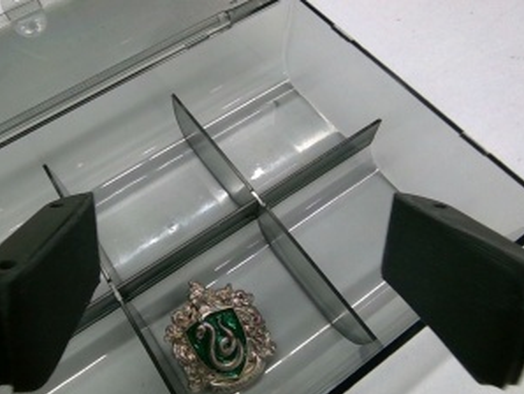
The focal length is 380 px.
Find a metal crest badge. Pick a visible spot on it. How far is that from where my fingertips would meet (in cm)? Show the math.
Where the fingertips would meet: pixel (248, 218), depth ≈ 11.2 cm
Metal crest badge: pixel (218, 336), depth ≈ 13.3 cm
Ahead = object depth − fingertip depth = 13.3 − 11.2 = 2.1 cm
Right of the fingertips ≈ -0.8 cm
Down from the fingertips ≈ 4.2 cm
Straight-line distance = √(ahead² + right² + down²) = √(2.1² + (-0.8)² + 4.2²) = 4.8 cm
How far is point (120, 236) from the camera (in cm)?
16.3
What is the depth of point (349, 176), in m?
0.168
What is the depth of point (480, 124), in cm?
17.8
